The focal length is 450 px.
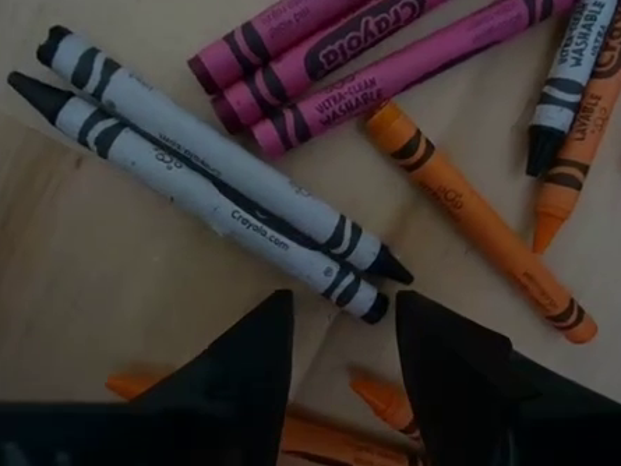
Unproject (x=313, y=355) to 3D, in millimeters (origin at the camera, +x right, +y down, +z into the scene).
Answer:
(1, 30, 111)

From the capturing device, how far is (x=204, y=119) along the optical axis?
96 mm

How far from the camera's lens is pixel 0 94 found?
0.291ft

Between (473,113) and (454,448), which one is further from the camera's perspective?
(473,113)

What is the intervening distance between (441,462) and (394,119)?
0.07m

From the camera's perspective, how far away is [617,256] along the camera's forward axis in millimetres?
121

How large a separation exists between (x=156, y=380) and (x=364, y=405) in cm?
5.2

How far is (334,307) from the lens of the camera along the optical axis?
4.29 inches

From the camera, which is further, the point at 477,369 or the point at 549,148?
the point at 549,148

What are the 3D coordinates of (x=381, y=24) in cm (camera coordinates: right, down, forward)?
(1.5, -4.2, 9.2)

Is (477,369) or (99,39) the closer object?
(477,369)

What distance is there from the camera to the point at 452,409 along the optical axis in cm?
7.6

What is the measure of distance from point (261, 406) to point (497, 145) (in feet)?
0.27

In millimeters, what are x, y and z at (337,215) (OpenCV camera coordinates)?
(6, -4, 101)

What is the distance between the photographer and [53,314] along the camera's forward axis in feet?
0.32

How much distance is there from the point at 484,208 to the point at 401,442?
6.6 cm

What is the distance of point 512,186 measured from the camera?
0.11 m

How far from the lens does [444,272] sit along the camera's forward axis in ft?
0.37

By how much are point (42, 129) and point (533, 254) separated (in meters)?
0.12

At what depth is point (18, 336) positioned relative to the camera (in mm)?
98

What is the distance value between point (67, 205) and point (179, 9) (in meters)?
0.05
